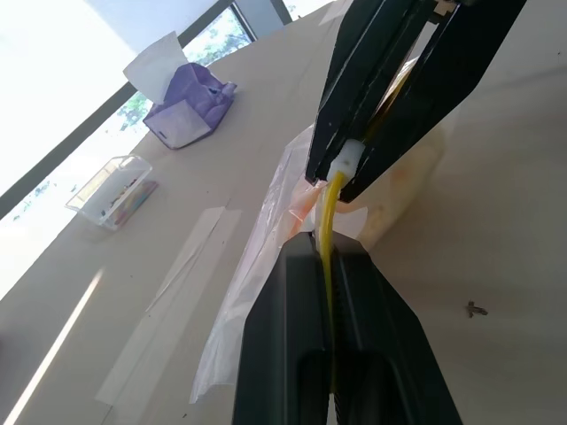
Looking at this photo, what's the depth of the small white slider near (347, 164) in cm? Return JSON. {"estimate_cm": 8.8}
Depth of point (231, 90) from the viewer in cm? Return JSON. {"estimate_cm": 52.6}
Estimate, in the real 3D scene, the distance from the small white slider near (347, 164) to point (231, 90). [cm] Return JSON. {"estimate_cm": 48.2}
